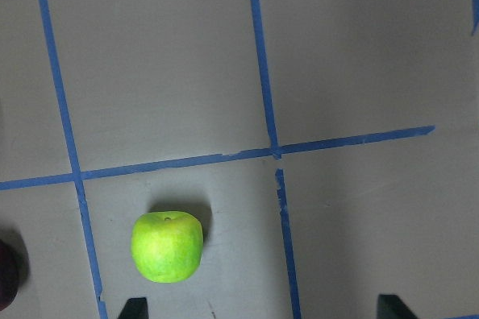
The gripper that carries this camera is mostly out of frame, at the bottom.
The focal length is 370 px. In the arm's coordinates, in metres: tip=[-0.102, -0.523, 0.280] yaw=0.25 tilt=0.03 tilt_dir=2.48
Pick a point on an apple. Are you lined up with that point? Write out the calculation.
Apple: pixel (167, 242)
Where the gripper would land: (248, 197)
Gap right in the picture ≈ -0.084 m
Gap up in the picture ≈ -0.034 m
Picture right, in the arm's axes = (cos(yaw), sin(yaw)) = (cos(0.25), sin(0.25)) = (0.969, 0.247)
Picture up, in the arm's axes = (-sin(yaw), cos(yaw)) = (-0.247, 0.969)
Move = gap right × picture right + gap up × picture up = -0.084 × (0.969, 0.247) + (-0.034) × (-0.247, 0.969) = (-0.073, -0.054) m
Goal = tip + move = (-0.102, -0.523) + (-0.073, -0.054) = (-0.175, -0.577) m
Distance to move = √((-0.073)² + (-0.054)²) = 0.091 m
Lined up (within 0.02 m)? 0.091 ≥ 0.02, so no
